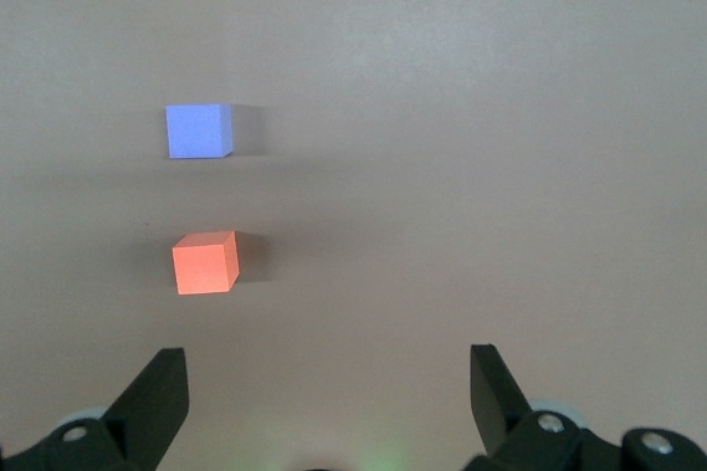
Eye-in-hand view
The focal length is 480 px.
Question: If you stood in front of the camera looking at it, would the small light sky-blue matte cube at pixel (199, 128) be on your right?
Answer: yes

Question: If the image were cropped to keep only x >= width / 2, would the orange block at pixel (204, 257) be cut out?
Answer: yes

